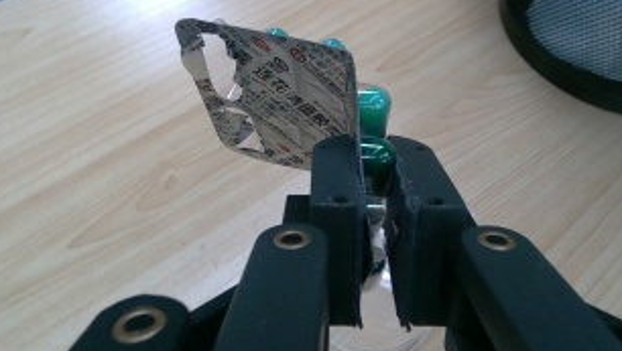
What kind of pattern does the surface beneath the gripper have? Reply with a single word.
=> Woodgrain
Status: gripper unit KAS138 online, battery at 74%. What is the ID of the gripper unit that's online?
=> It's KAS138.
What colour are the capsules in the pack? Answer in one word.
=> Green
depth of the foil pill strip at (277, 92)
Use inches.
=> 4.4
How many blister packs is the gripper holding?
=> The gripper is holding one blister pack.
